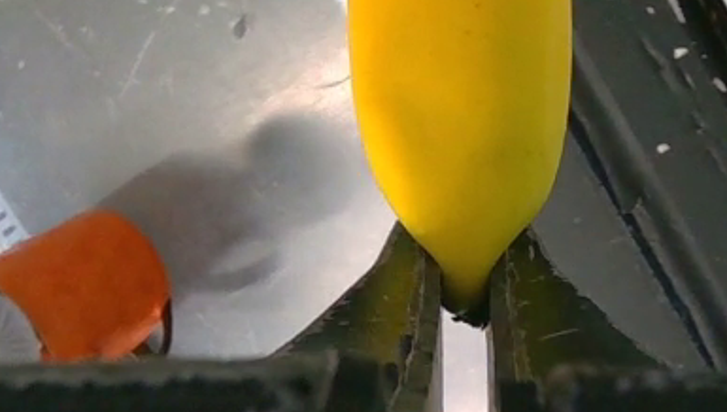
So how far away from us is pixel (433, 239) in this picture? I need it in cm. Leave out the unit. 11.1
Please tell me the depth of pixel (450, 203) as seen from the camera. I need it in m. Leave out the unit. 0.112
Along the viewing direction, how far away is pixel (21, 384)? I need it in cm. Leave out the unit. 3.7
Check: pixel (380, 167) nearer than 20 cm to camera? Yes.
